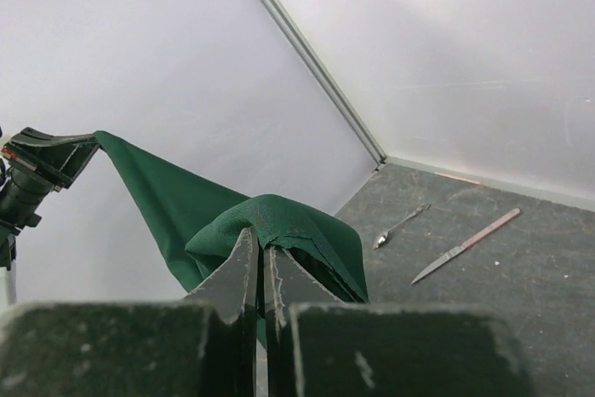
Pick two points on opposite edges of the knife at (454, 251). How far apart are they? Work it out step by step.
Actual span ≈ 23.2 cm
Opposite edges: (412, 280), (519, 209)
Apparent span = √((519 - 412)² + (280 - 209)²) = 128 px
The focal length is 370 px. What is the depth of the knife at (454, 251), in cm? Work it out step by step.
Depth = focal length · actual span / apparent span = 370 · 23.2 / 128 = 67.1 cm
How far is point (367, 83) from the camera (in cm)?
89.1
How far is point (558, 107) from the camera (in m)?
0.533
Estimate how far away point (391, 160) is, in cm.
107.3
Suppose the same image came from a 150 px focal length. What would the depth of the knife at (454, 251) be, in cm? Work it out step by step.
Depth = focal length · actual span / apparent span = 150 · 23.2 / 128 = 27.2 cm
